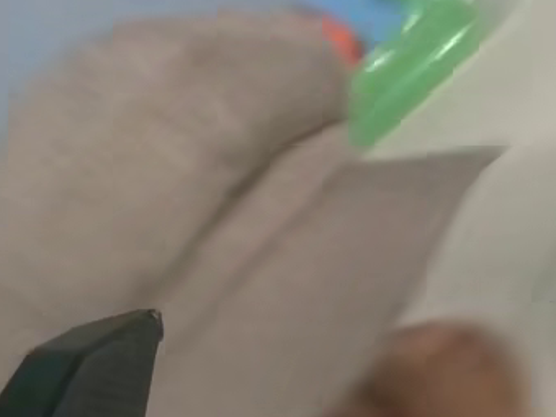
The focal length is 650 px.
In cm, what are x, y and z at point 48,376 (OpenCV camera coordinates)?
(-2.6, 1.9, 7.2)

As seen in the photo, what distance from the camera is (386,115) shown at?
23.79 inches

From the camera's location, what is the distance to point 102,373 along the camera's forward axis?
79 mm

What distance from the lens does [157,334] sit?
0.102 m

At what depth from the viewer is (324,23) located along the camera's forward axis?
0.628 metres

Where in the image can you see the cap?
(128, 211)

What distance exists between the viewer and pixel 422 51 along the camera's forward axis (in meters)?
0.600

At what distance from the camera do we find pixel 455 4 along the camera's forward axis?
60.7 centimetres

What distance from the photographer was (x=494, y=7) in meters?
0.626

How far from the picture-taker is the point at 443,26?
1.970ft
